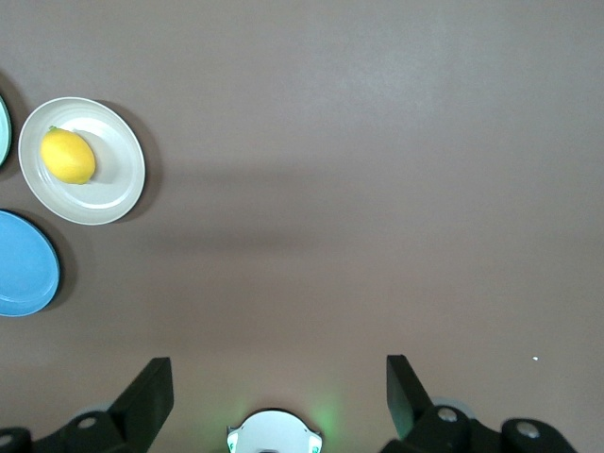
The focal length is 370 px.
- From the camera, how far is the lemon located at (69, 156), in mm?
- 530 mm
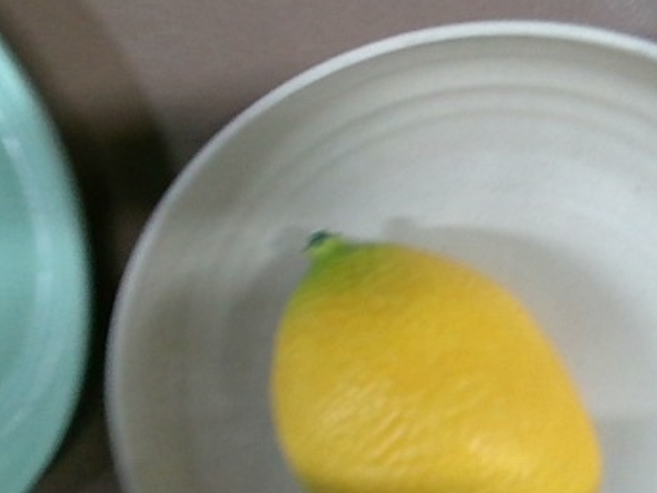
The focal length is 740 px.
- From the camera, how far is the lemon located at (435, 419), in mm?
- 147 mm
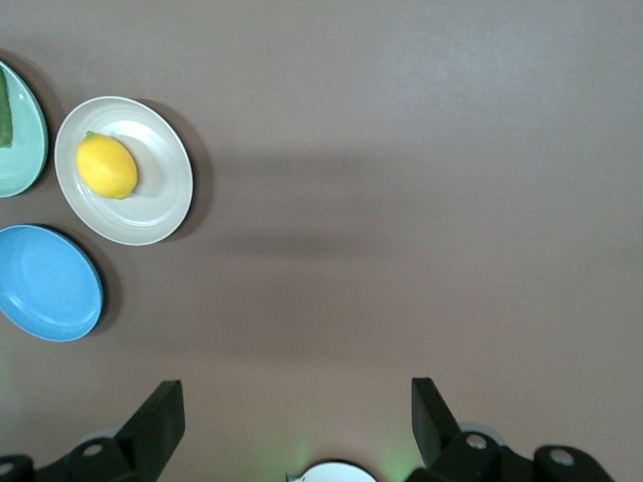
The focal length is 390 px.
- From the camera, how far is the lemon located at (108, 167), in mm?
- 482 mm
